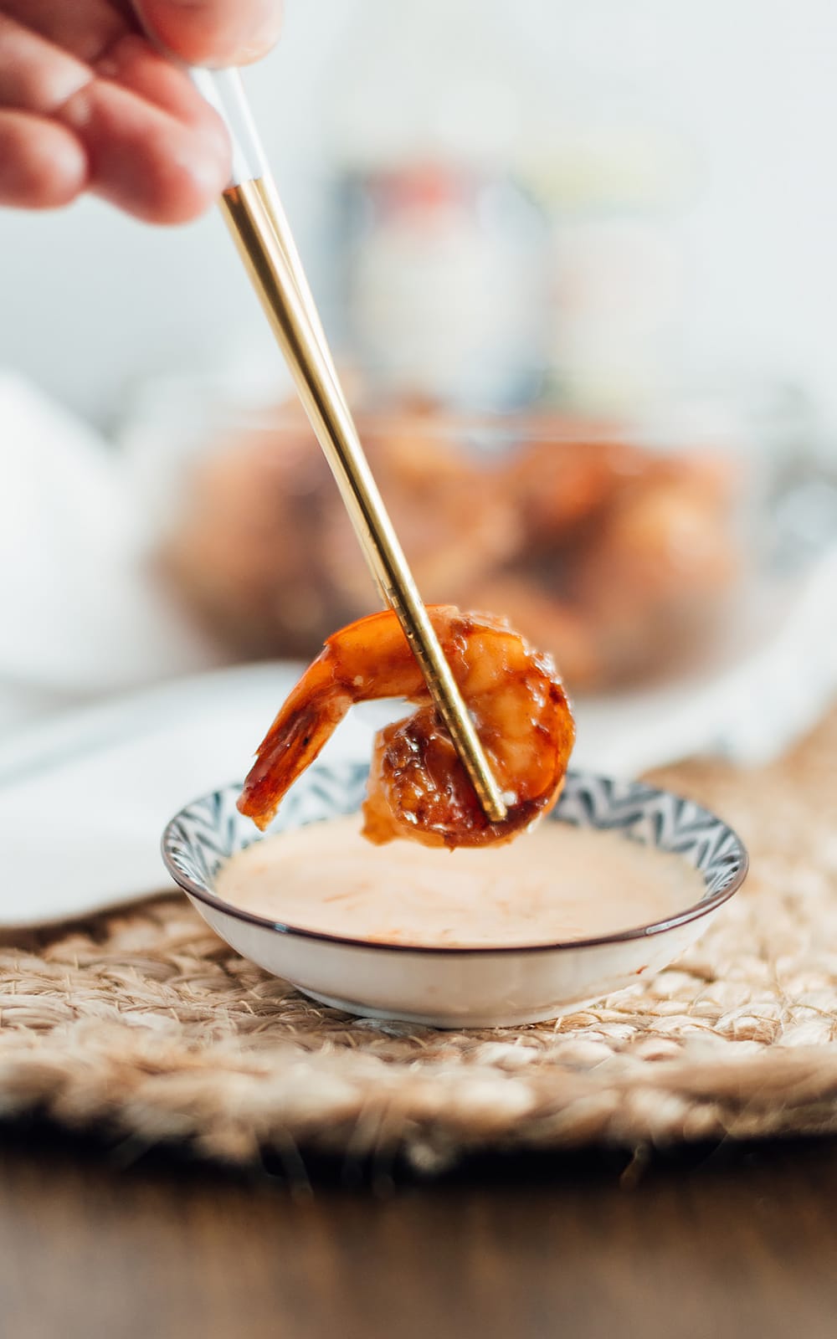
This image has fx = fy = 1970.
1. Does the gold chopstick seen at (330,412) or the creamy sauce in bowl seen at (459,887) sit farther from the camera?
The creamy sauce in bowl.
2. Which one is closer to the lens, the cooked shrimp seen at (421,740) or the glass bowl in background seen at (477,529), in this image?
The cooked shrimp.
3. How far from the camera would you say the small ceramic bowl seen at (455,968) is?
Approximately 301 millimetres.
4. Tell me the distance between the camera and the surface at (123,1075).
Approximately 294 millimetres.
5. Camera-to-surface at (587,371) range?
Approximately 698 millimetres.
